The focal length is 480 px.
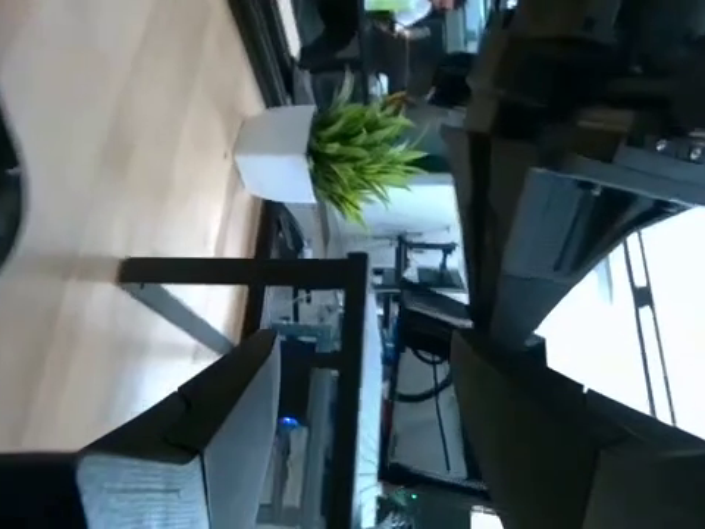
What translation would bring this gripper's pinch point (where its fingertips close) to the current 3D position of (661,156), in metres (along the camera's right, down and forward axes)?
(0.071, -0.045, 0.010)

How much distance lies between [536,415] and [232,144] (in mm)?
401

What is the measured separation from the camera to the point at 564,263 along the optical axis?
0.150 m

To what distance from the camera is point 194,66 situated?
34.1 cm

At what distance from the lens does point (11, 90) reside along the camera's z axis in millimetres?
178

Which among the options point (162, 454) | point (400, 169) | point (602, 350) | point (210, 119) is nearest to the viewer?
point (162, 454)

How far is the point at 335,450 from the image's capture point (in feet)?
0.684

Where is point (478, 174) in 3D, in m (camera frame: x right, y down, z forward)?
(0.040, -0.029, 0.157)

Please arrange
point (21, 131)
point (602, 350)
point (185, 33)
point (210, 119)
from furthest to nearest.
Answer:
1. point (602, 350)
2. point (210, 119)
3. point (185, 33)
4. point (21, 131)

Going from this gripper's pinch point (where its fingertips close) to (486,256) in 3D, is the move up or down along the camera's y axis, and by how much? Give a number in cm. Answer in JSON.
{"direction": "up", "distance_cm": 2.1}

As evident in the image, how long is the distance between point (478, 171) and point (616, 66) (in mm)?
48

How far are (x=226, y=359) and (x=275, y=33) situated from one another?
0.487m

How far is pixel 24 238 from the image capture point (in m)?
0.187

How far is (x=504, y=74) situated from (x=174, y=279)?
0.618 ft

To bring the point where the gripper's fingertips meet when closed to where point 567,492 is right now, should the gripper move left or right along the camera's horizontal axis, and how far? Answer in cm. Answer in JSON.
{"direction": "right", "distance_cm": 2.4}

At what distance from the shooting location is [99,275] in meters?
0.237

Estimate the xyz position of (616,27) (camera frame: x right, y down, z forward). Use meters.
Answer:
(0.064, -0.058, 0.118)

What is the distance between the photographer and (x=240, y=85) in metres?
0.438

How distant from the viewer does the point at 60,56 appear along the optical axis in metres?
0.204

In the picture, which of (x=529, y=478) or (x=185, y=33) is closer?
(x=529, y=478)

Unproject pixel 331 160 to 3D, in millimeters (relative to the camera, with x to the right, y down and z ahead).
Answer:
(-18, -87, 403)

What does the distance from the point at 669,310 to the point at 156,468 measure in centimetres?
352.5

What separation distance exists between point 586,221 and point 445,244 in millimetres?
3879

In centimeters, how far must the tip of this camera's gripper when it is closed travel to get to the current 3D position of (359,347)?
11.7

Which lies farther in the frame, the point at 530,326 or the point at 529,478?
the point at 530,326

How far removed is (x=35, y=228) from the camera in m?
0.193

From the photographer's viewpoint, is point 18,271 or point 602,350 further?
point 602,350
